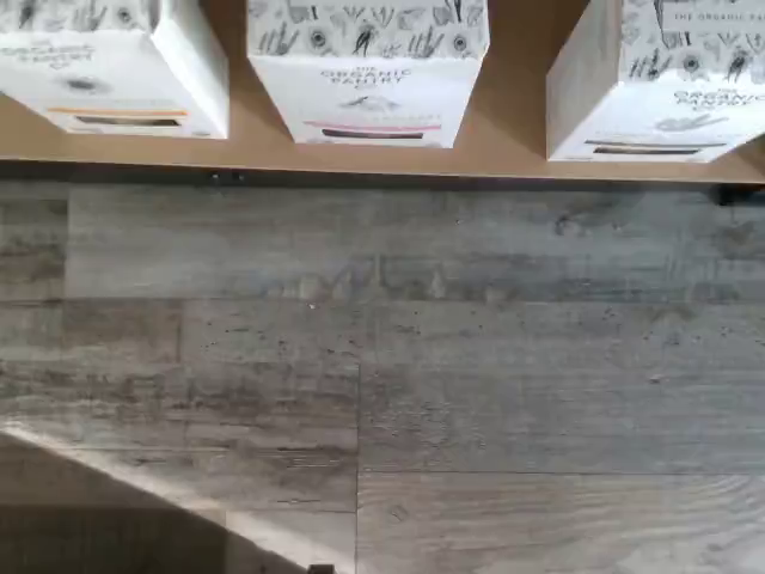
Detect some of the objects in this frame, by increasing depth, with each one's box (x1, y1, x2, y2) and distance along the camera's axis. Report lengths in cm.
white cardboard box: [547, 0, 765, 163], 36.4 cm
white cardboard box: [249, 0, 490, 148], 38.1 cm
white cardboard box: [0, 0, 230, 139], 40.5 cm
brown wooden shelf: [0, 0, 765, 184], 54.7 cm

